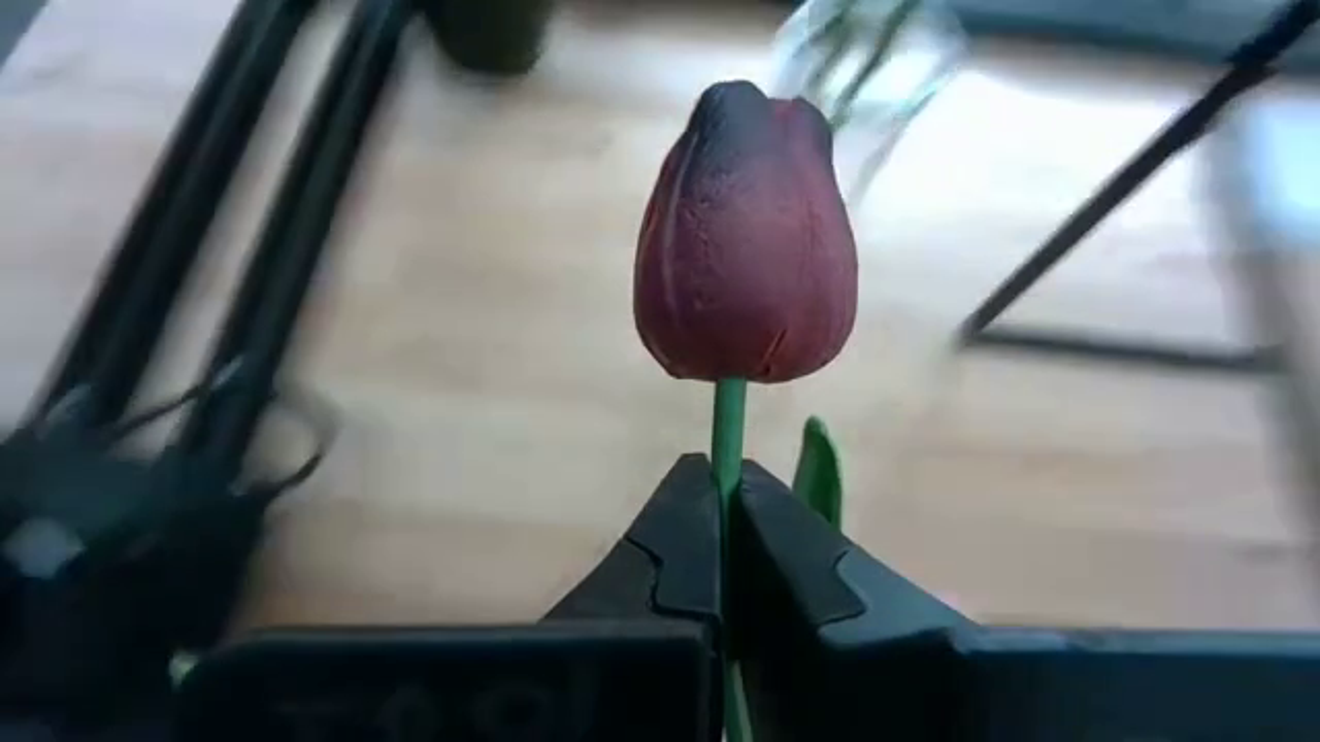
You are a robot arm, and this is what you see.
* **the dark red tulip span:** 4.3 cm.
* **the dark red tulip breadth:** 3.0 cm.
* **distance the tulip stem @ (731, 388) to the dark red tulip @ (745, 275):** 1.8 cm.
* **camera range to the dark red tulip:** 9.2 cm.
